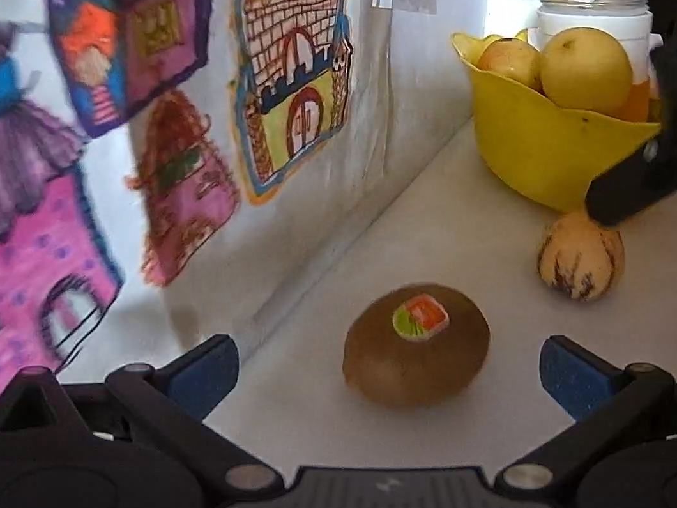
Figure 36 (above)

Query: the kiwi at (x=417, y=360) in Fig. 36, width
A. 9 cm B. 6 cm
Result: B. 6 cm
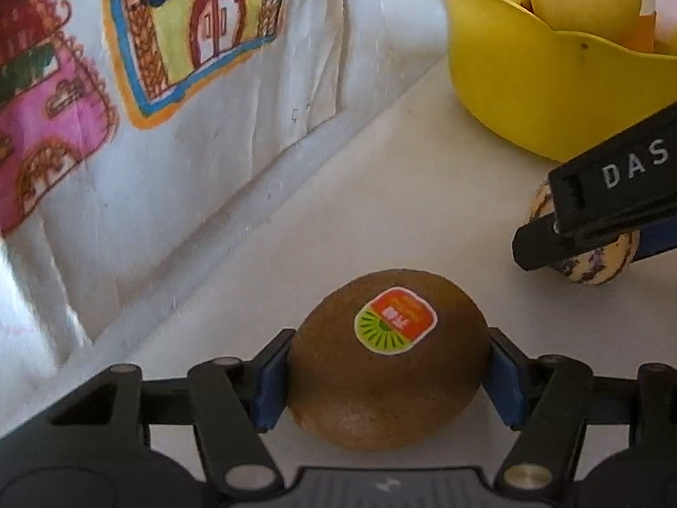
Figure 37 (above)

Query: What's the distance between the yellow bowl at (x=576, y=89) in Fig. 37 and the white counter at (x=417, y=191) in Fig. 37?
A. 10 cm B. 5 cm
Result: A. 10 cm
